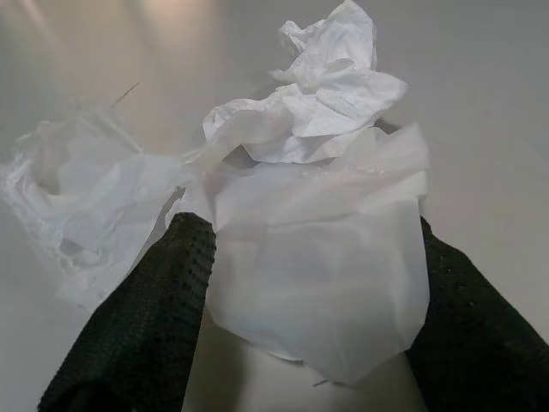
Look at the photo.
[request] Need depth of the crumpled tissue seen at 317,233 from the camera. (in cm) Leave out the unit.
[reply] 9.2
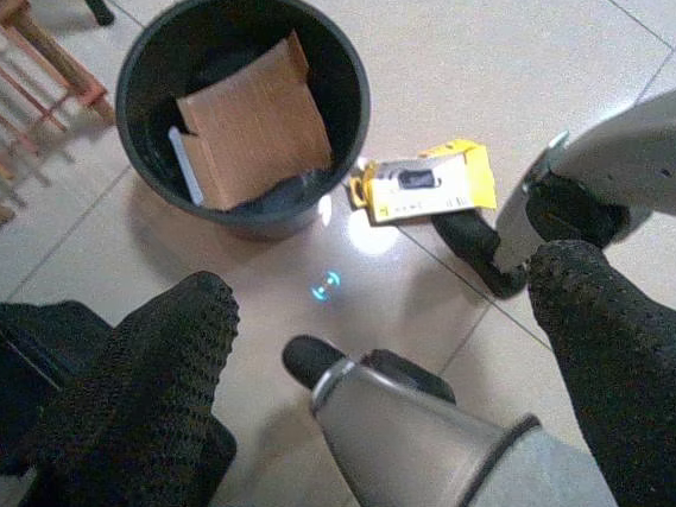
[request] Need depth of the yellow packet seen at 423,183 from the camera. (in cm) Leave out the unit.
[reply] 68.1
